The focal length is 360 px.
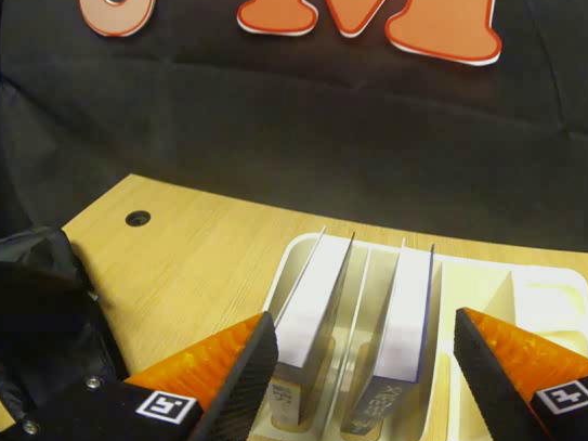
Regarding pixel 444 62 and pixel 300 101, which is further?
pixel 300 101

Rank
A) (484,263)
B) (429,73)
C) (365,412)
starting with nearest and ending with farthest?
(365,412) < (484,263) < (429,73)

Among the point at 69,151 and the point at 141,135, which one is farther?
the point at 69,151

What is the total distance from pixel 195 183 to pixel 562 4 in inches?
29.54

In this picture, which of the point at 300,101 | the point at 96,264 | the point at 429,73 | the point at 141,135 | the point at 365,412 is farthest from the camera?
the point at 141,135

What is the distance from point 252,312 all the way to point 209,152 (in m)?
0.346

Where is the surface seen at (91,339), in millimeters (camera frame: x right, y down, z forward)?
(-287, 195, 397)

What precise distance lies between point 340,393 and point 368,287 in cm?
16.0

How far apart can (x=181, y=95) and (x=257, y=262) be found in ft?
1.166

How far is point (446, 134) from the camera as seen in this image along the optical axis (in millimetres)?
442

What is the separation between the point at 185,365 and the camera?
0.362ft

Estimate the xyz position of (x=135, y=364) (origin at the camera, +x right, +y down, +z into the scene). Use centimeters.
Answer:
(-22.6, 23.1, 40.9)

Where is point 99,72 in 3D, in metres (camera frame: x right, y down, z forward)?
(-0.424, -0.323, 0.579)

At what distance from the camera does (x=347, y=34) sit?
14.88 inches

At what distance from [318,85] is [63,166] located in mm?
838

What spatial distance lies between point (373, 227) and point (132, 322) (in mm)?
475

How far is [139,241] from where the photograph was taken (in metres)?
0.630

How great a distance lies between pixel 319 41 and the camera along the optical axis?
1.313ft

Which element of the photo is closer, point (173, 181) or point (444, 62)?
point (444, 62)

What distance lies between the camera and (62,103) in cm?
69.2

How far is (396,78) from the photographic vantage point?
0.404m

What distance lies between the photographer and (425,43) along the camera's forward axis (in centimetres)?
34.9

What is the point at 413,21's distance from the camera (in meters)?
0.331
